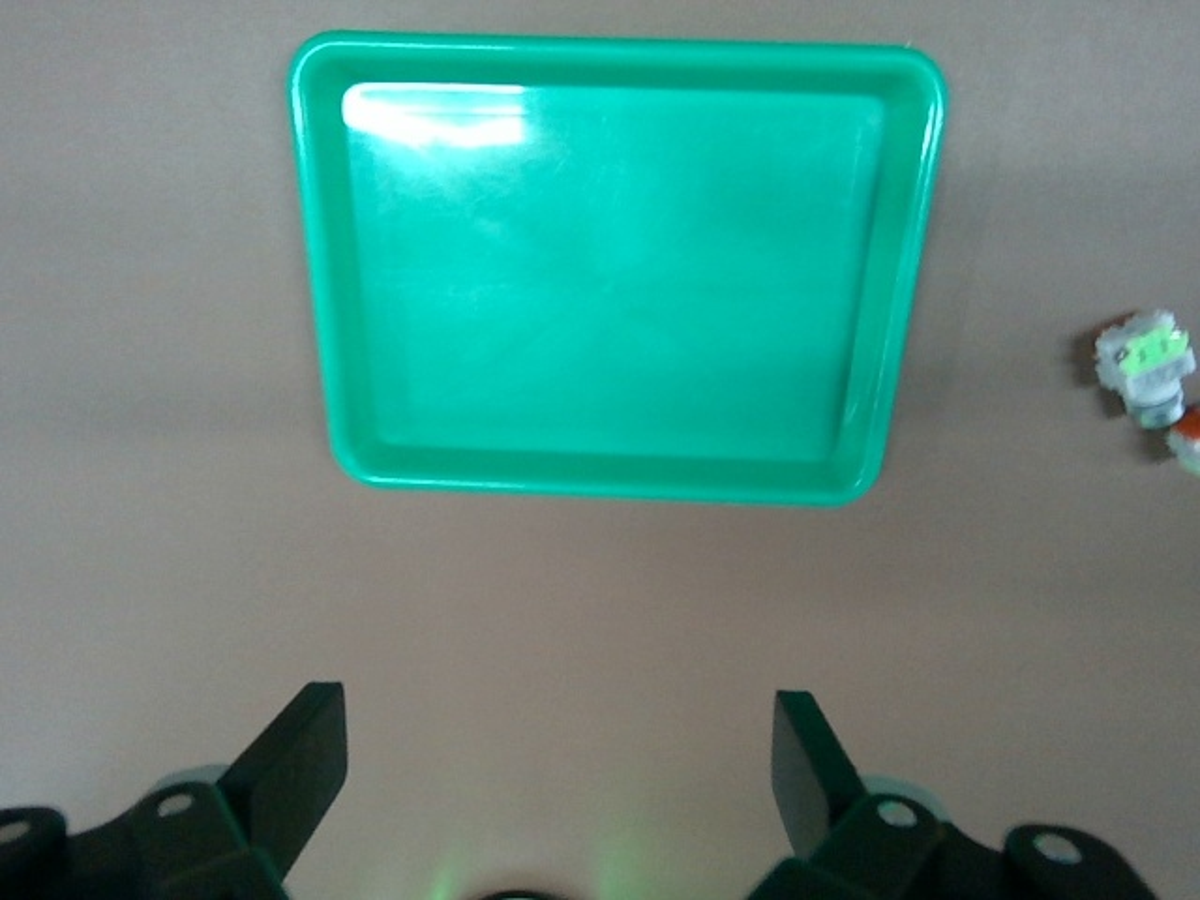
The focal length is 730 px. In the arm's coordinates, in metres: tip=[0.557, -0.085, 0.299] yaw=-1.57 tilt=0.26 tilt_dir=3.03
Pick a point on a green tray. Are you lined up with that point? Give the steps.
Green tray: pixel (614, 267)
Spot straight below the gripper: (603, 390)
Error right in the image: about 0.008 m
Error up in the image: about 0.075 m
Image right, in the arm's axes = (cos(yaw), sin(yaw)) = (cos(-1.57), sin(-1.57)) = (0.001, -1.000)
Image up, in the arm's axes = (-sin(yaw), cos(yaw)) = (1.000, 0.001)
Move = error right * image right + error up * image up = 0.008 * (0.001, -1.000) + 0.075 * (1.000, 0.001) = (0.075, -0.008) m
Goal = tip + move = (0.557, -0.085) + (0.075, -0.008) = (0.632, -0.093) m
Distance to move = sqrt(0.075^2 + (-0.008)^2) = 0.075 m
Lined up (within 0.02 m)? 0.075 >= 0.02, so no
